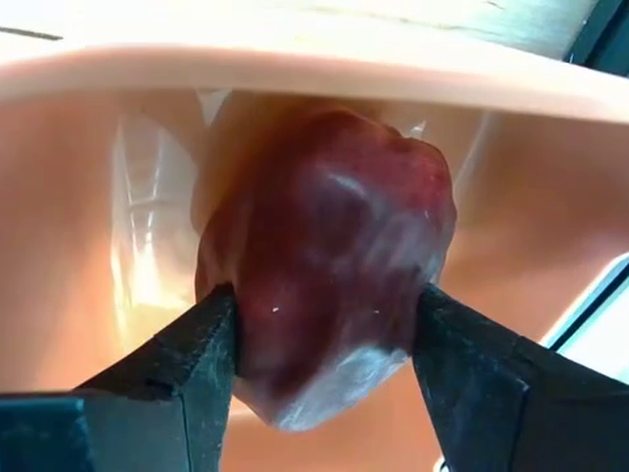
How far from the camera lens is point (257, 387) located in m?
0.10

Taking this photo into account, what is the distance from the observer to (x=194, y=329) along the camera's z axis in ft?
0.25

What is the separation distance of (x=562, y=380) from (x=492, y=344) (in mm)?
13

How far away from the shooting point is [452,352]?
0.08m

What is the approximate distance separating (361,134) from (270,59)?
25 mm

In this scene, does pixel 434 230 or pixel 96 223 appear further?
pixel 96 223

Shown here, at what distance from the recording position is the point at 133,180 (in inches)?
5.20

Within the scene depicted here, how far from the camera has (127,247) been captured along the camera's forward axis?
0.482ft

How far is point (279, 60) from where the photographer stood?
0.09 m

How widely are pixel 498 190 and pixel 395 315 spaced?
8.5 cm

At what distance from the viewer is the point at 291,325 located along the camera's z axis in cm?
9.2

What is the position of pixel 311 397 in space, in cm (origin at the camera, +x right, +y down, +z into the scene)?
(-0.1, 3.8, 9.9)

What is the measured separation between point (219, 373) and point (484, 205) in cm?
12.4

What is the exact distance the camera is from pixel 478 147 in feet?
0.50

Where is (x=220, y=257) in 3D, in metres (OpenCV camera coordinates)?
(-0.024, 0.005, 0.105)

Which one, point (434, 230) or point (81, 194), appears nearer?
point (434, 230)

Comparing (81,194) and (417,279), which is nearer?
(417,279)

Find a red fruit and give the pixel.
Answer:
(326, 262)
